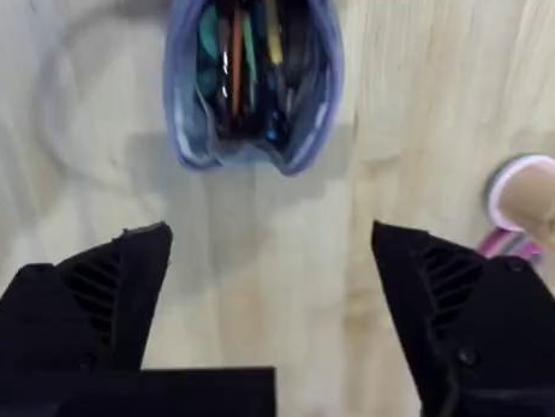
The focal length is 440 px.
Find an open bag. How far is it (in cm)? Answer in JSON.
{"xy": [252, 77], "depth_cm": 31.5}
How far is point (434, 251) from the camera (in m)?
0.160
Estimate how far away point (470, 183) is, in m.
0.432
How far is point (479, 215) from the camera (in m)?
0.452
